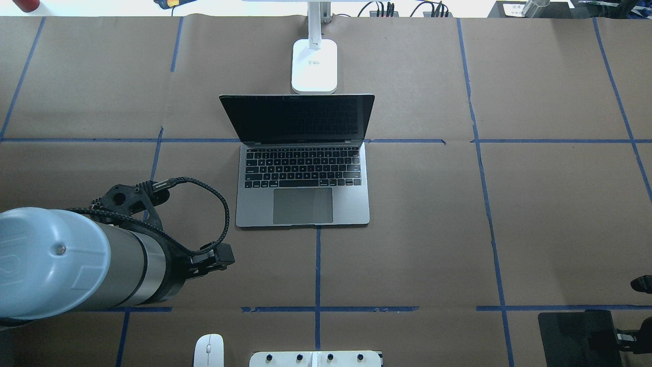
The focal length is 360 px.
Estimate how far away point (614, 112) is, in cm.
93.5
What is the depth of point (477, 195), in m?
0.851
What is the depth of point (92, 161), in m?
0.868
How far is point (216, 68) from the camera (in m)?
0.974
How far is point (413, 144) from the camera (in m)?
0.896
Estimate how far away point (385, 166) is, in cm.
87.7
